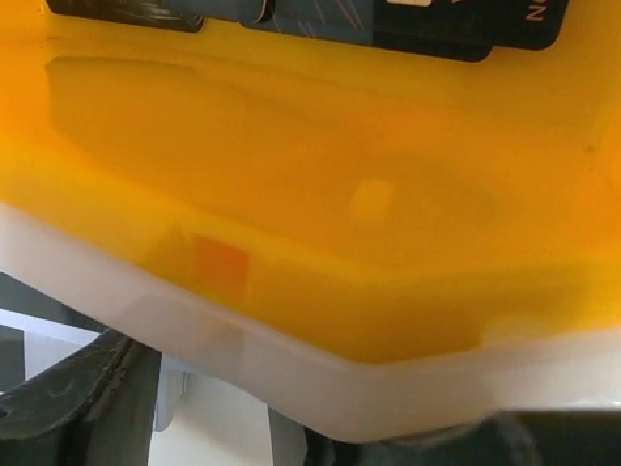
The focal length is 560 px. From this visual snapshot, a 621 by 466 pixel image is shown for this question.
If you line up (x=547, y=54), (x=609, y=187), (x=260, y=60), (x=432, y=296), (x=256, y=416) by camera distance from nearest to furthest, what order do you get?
(x=432, y=296) → (x=609, y=187) → (x=547, y=54) → (x=260, y=60) → (x=256, y=416)

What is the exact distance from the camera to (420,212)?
71 mm

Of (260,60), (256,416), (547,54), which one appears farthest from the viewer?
(256,416)

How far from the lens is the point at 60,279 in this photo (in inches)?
2.87

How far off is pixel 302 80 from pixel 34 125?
0.223 ft

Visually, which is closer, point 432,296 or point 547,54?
point 432,296

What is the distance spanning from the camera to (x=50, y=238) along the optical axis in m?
0.071

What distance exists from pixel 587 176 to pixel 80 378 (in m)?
0.085

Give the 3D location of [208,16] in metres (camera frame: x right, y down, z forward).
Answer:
(-0.025, -0.052, 0.133)

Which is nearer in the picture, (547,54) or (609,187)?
(609,187)

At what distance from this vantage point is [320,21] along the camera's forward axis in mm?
123

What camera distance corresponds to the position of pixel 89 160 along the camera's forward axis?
6.8cm

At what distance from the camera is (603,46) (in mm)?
107

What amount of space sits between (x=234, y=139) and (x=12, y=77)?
0.051m

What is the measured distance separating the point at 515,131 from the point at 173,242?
7.7 cm

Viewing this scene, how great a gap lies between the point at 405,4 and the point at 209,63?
0.161ft

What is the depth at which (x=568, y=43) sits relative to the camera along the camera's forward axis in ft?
0.358

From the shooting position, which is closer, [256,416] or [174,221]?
[174,221]

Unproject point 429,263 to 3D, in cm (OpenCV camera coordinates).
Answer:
(1.1, 0.3, 5.8)

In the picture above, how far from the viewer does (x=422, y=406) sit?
63mm

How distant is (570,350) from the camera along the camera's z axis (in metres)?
0.068

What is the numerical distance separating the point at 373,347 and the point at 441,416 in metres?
0.014

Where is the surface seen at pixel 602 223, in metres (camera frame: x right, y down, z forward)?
(0.035, -0.001, 0.075)
